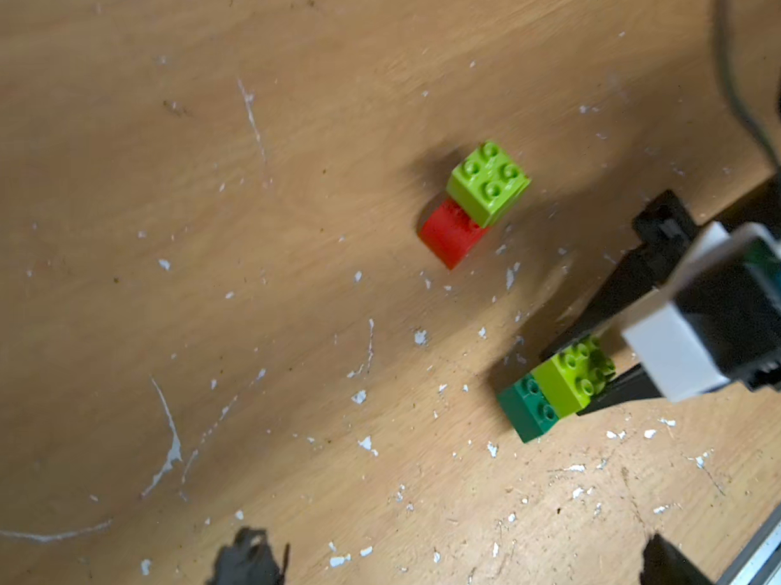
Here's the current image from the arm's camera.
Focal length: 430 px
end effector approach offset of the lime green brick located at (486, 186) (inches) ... 7.0
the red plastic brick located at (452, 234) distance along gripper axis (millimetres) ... 201
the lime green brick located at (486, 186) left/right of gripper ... right
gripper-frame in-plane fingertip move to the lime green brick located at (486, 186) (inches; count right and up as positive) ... (0.7, 1.7)
